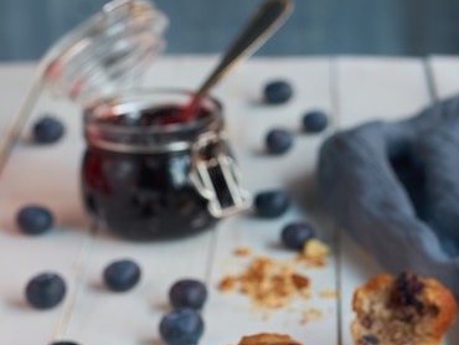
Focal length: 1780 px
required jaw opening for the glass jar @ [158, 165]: 7 cm
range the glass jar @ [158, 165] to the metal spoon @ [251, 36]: 7 cm
